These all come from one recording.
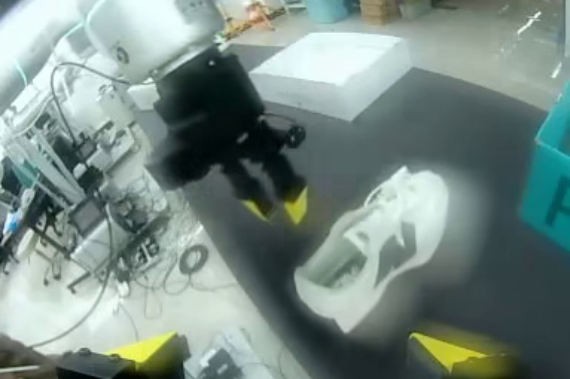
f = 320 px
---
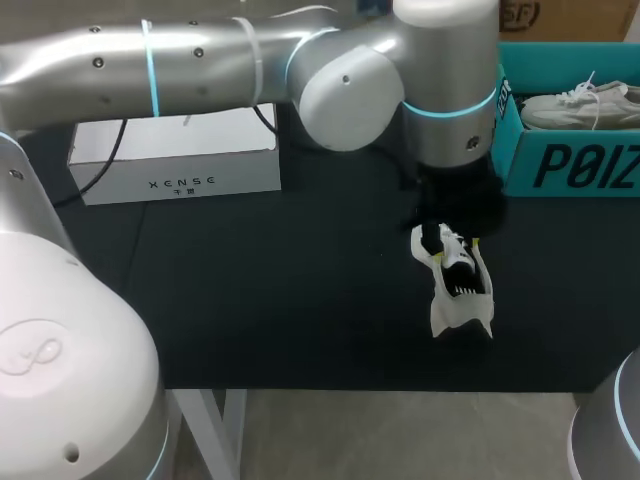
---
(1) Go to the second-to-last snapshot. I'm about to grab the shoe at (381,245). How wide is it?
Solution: 11.9 cm.
